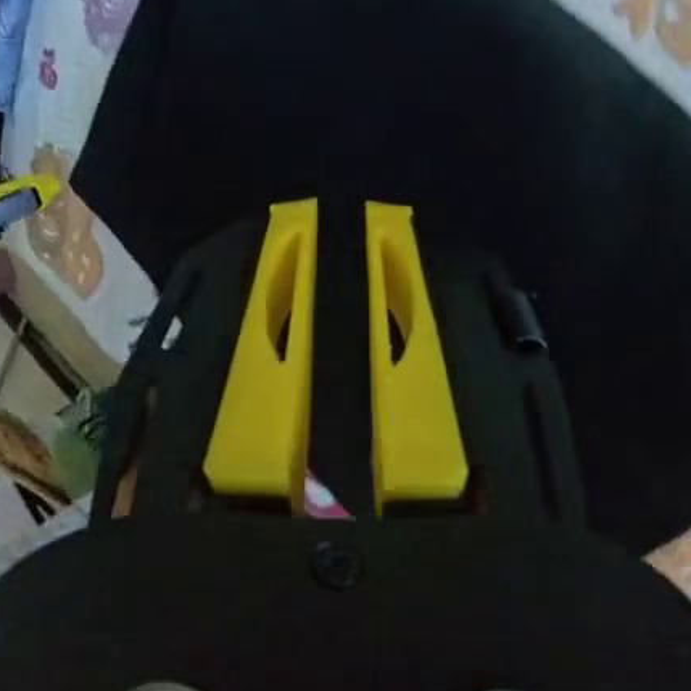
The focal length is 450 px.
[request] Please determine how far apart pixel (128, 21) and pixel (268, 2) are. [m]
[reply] approx 0.144 meters
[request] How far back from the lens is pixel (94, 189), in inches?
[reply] Pixel (94, 189) sits about 13.4 inches away.
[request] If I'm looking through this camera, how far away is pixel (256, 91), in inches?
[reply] The depth is 8.9 inches.
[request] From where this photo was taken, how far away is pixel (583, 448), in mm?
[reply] Close to 236 millimeters.
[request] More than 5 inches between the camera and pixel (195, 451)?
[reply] no
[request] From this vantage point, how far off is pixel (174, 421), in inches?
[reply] Approximately 2.8 inches.
